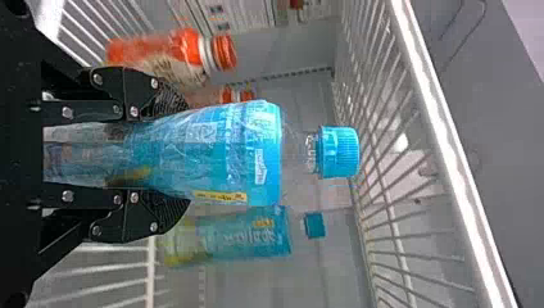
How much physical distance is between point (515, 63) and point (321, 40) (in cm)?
27.3

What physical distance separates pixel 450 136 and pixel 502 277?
0.078 metres

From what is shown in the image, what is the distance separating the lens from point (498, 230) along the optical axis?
1.366 ft

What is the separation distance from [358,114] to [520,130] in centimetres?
20.2

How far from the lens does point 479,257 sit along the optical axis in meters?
0.143

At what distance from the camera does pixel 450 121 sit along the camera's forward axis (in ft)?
0.552

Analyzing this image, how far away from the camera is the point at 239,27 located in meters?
0.439

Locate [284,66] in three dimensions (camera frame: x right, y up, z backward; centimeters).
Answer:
(1.5, 16.8, -53.9)

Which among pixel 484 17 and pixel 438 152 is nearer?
pixel 438 152

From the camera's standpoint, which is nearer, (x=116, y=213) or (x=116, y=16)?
(x=116, y=213)

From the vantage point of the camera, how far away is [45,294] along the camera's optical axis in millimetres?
194

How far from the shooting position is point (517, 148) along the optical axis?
362 mm

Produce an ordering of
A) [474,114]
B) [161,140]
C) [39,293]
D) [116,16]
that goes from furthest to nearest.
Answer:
1. [474,114]
2. [116,16]
3. [39,293]
4. [161,140]

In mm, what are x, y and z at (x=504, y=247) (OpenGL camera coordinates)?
(340, -140, -411)

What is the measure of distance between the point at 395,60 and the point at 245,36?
0.972 feet

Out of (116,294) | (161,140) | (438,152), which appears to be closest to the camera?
(161,140)

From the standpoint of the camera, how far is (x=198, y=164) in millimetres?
131

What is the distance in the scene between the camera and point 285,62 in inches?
20.83

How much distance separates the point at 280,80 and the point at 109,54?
1.113 feet

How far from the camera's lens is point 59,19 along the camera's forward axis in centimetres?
23.8

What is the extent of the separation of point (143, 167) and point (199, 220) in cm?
22.8

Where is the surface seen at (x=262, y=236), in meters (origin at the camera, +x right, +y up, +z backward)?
(-0.017, -0.100, -0.331)
